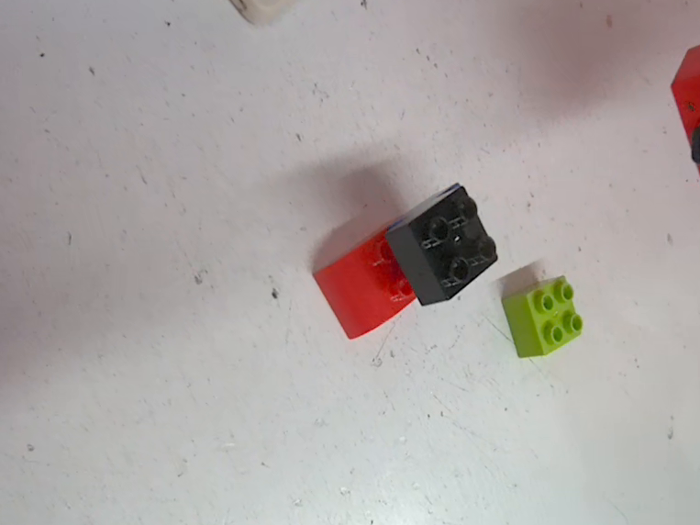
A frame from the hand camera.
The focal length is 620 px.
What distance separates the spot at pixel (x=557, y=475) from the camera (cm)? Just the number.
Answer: 31.7
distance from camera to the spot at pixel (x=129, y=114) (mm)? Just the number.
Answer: 246
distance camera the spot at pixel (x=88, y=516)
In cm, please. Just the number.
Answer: 20.9
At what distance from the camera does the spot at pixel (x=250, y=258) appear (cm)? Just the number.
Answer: 25.7
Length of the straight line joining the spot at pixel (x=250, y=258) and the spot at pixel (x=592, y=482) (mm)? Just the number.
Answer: 226
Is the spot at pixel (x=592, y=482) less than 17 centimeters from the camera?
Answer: nope
